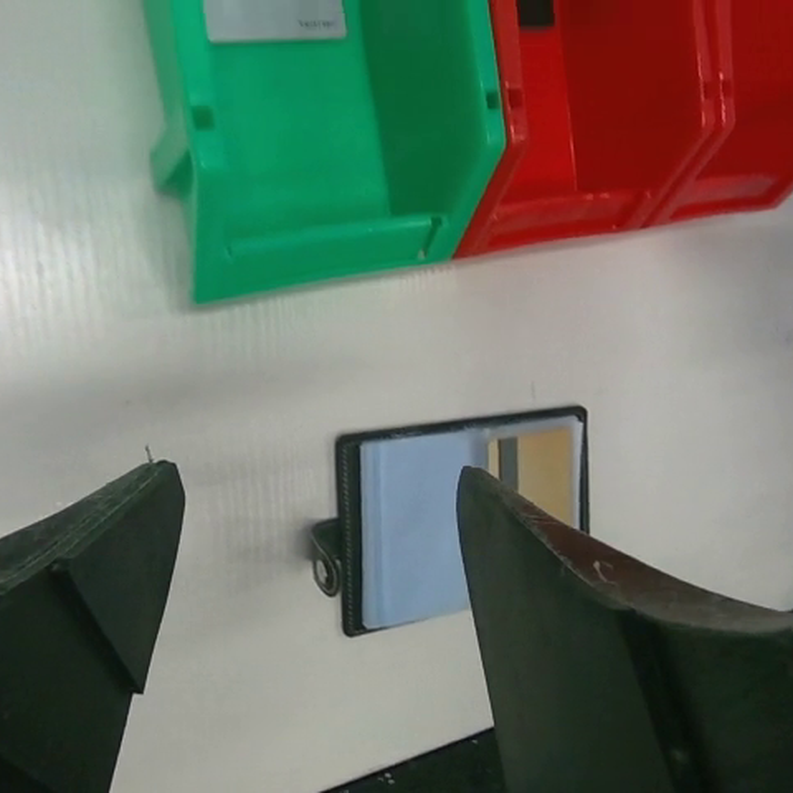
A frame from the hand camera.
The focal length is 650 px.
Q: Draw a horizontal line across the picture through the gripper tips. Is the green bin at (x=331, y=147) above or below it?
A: above
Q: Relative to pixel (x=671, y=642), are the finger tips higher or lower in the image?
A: higher
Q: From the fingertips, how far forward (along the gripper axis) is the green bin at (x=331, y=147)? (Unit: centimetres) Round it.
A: 19
